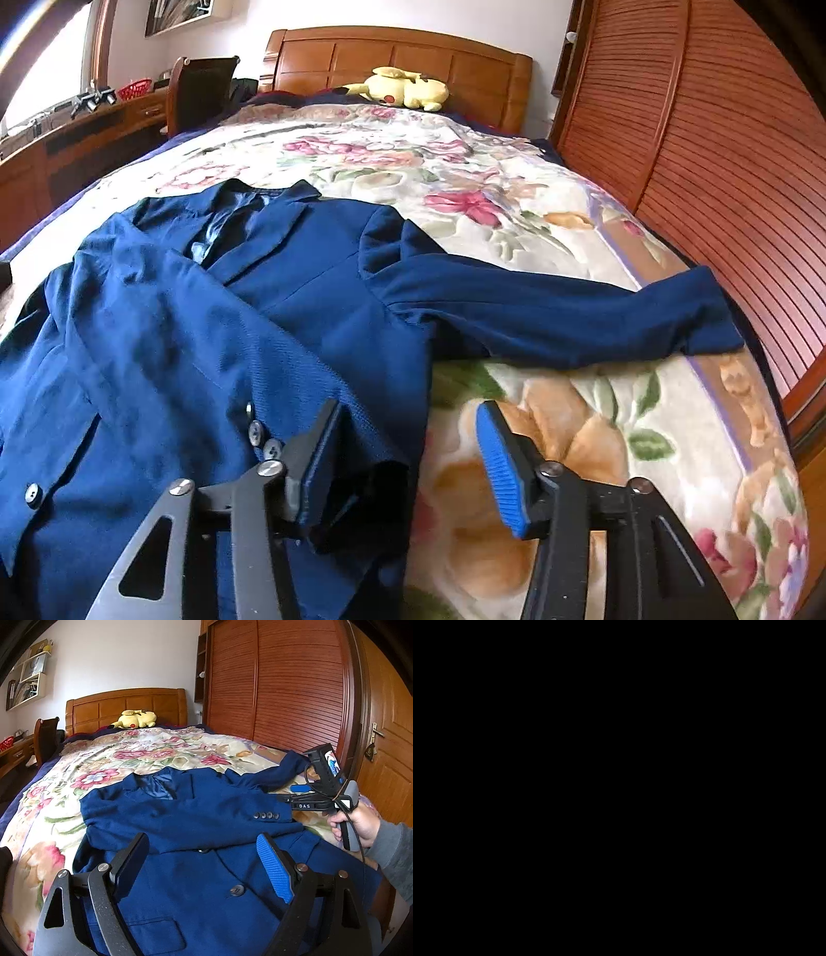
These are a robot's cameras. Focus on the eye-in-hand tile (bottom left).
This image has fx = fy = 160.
Judging by depth only, is the slatted wardrobe located at (284, 684) nearer to the viewer than the wooden headboard located at (124, 705)? True or false?
=> true
What's the range from the camera to the yellow plush toy located at (134, 719) in cm? Round it.
=> approx. 133 cm
Please identify which of the floral bedspread located at (77, 765) and the point at (184, 809) is nearest the camera.
=> the point at (184, 809)
Estimate depth: the point at (257, 750). [cm] Round it.
=> approx. 78 cm
For the dark blue jacket located at (206, 806) and the point at (264, 911), whose distance to the camera is larger?
=> the dark blue jacket located at (206, 806)
